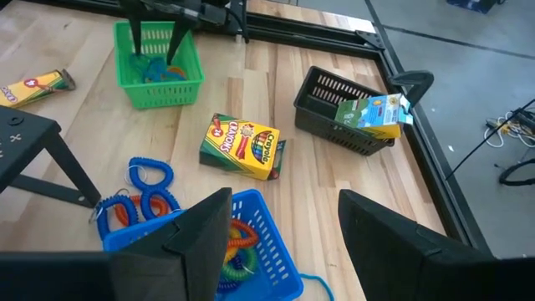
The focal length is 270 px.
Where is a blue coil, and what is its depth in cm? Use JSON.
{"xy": [138, 161], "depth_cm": 33.9}
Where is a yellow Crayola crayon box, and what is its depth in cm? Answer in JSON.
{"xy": [242, 147], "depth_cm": 36.2}
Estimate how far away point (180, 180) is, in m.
0.347
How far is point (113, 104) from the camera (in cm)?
39.5
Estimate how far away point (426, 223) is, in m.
0.382
